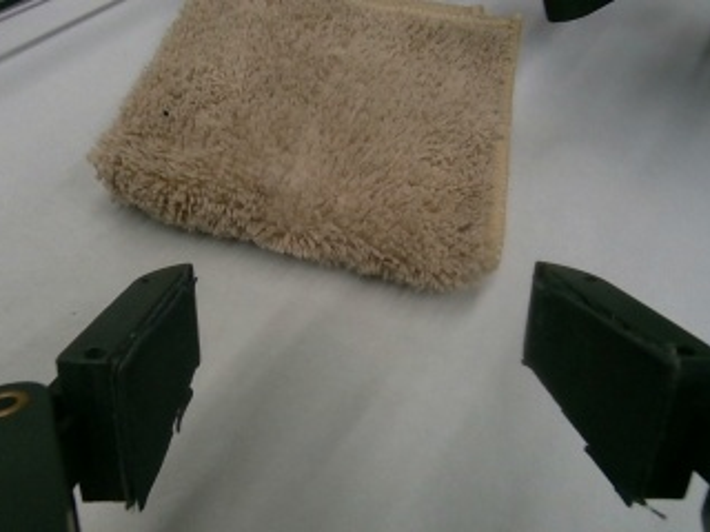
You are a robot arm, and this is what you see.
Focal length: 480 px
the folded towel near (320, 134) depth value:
161 mm
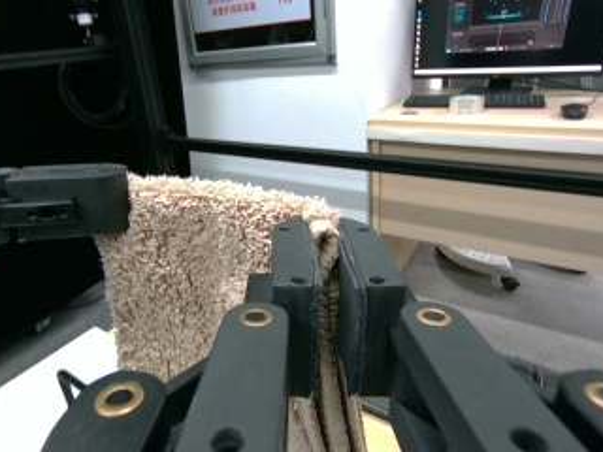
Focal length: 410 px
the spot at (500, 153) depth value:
1165 mm
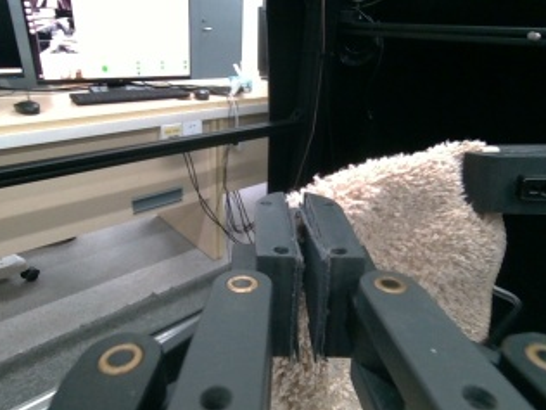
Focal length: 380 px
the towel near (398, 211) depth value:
155 mm
